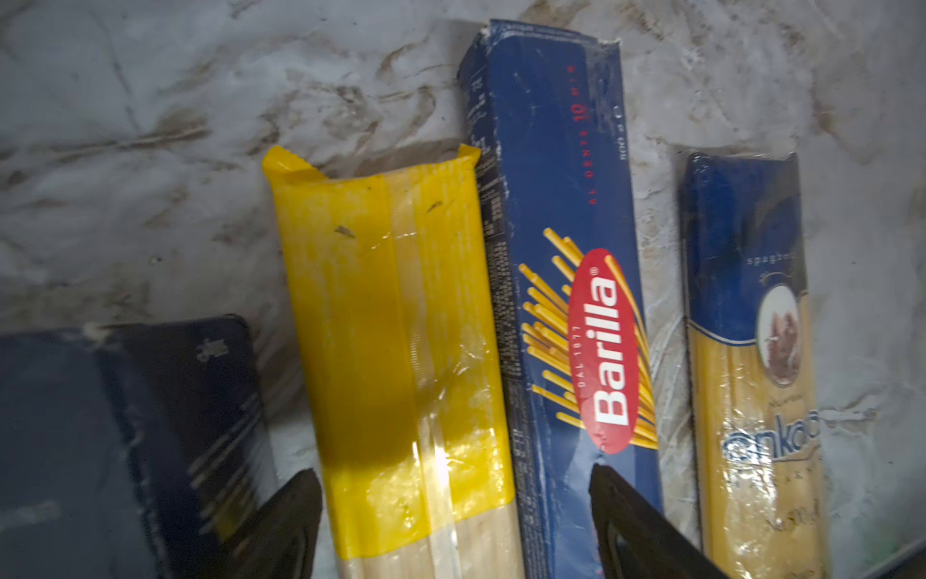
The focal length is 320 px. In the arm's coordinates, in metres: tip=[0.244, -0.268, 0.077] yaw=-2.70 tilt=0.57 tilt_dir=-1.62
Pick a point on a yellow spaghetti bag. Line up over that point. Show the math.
Yellow spaghetti bag: at (400, 351)
Going straight down, the gripper lands at: (431, 437)
Gap right in the image ≈ -0.012 m
Gap up in the image ≈ 0.032 m
Image right, in the arm's axes = (cos(yaw), sin(yaw)) = (cos(-2.70), sin(-2.70)) = (-0.904, -0.427)
Image up, in the arm's axes = (-sin(yaw), cos(yaw)) = (0.427, -0.904)
Move = gap right * image right + gap up * image up = -0.012 * (-0.904, -0.427) + 0.032 * (0.427, -0.904) = (0.025, -0.024) m
Goal = tip + move = (0.244, -0.268) + (0.025, -0.024) = (0.269, -0.292) m
Distance to move = sqrt(0.025^2 + (-0.024)^2) = 0.035 m
Lined up before the move (within 0.02 m)? 0.035 >= 0.02, so no
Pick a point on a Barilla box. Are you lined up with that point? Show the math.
Barilla box: at (565, 251)
Going straight down, the gripper lands at: (431, 437)
Gap right in the image ≈ 0.054 m
Gap up in the image ≈ 0.071 m
Image right, in the arm's axes = (cos(yaw), sin(yaw)) = (cos(-2.70), sin(-2.70)) = (-0.904, -0.427)
Image up, in the arm's axes = (-sin(yaw), cos(yaw)) = (0.427, -0.904)
Move = gap right * image right + gap up * image up = 0.054 * (-0.904, -0.427) + 0.071 * (0.427, -0.904) = (-0.018, -0.087) m
Goal = tip + move = (0.244, -0.268) + (-0.018, -0.087) = (0.226, -0.355) m
Distance to move = sqrt((-0.018)^2 + (-0.087)^2) = 0.089 m
Lined up (within 0.02 m)? 0.089 >= 0.02, so no
